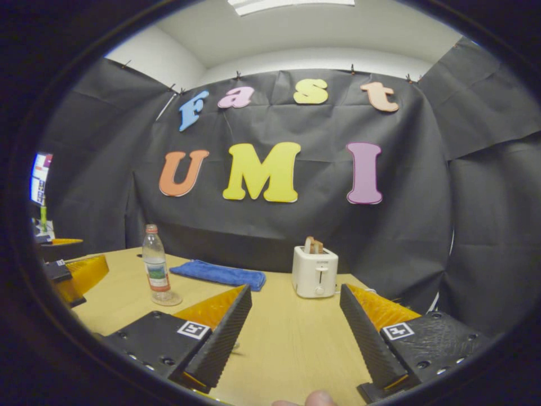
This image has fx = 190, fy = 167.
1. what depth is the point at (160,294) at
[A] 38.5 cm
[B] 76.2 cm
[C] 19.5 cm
A
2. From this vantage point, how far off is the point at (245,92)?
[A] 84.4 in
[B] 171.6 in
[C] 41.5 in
C
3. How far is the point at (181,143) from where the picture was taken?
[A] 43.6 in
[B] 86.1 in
A
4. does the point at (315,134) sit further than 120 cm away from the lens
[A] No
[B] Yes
A
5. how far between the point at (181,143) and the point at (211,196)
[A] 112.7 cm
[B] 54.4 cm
B
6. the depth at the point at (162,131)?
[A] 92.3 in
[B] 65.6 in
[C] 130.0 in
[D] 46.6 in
D
